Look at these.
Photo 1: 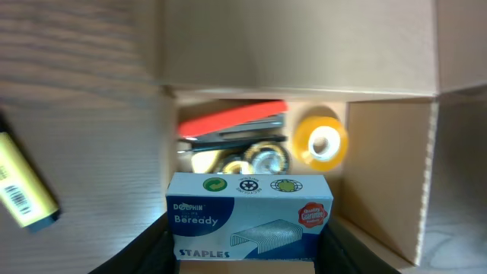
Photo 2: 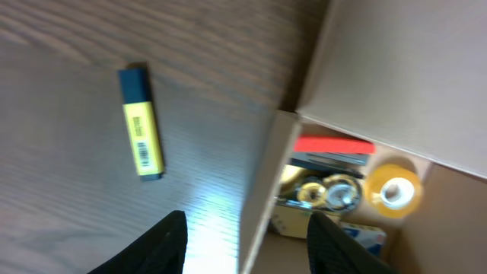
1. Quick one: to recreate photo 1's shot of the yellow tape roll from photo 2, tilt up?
no
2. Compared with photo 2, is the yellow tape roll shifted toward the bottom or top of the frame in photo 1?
top
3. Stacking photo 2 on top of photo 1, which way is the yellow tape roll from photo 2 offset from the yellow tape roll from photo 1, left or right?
right
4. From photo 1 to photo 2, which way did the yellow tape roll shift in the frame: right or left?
right
